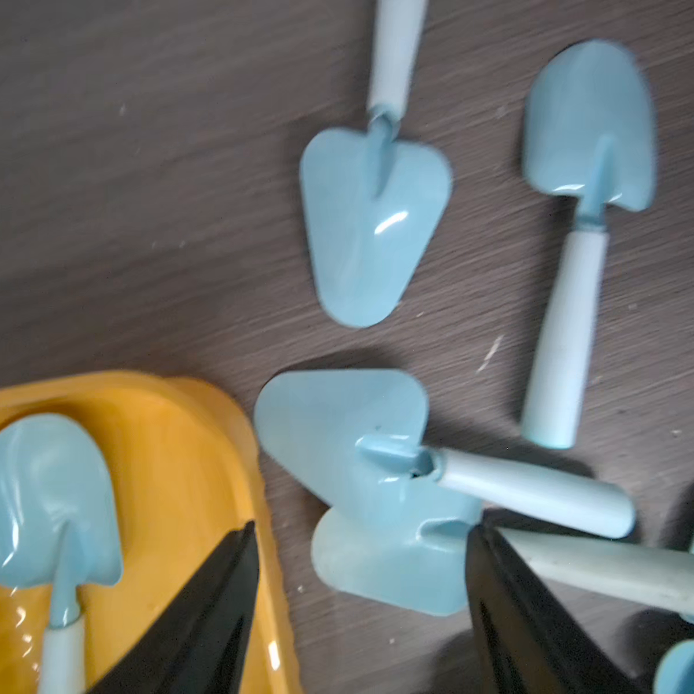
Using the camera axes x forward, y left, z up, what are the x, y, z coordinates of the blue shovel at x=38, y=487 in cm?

(17.4, 14.2, -6.5)

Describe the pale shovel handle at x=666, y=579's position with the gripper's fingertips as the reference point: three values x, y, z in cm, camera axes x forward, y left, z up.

(8.7, -14.6, -5.8)

